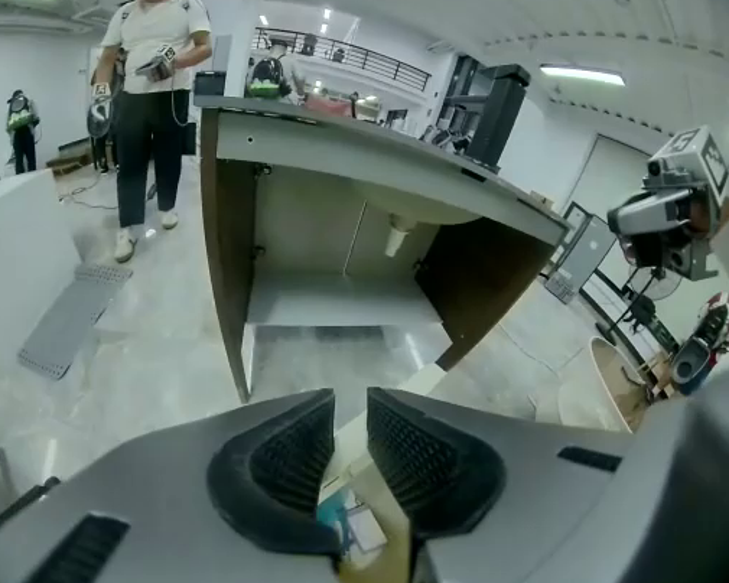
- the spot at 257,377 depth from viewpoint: 682 mm
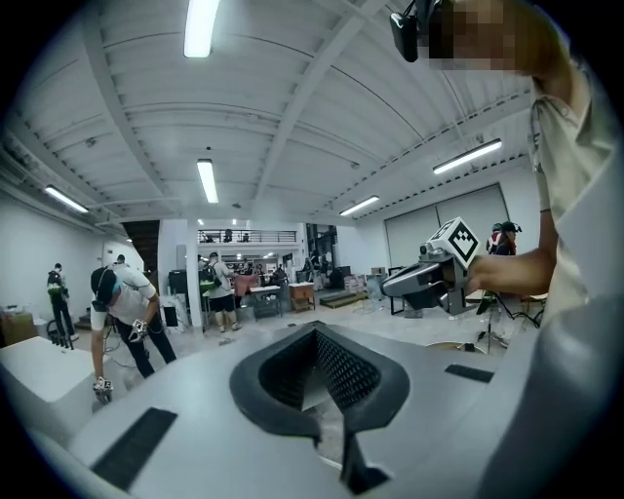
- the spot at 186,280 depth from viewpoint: 2980 mm
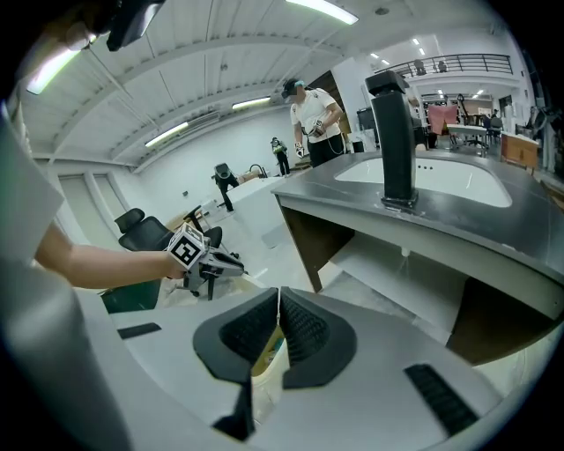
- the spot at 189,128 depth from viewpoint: 2911 mm
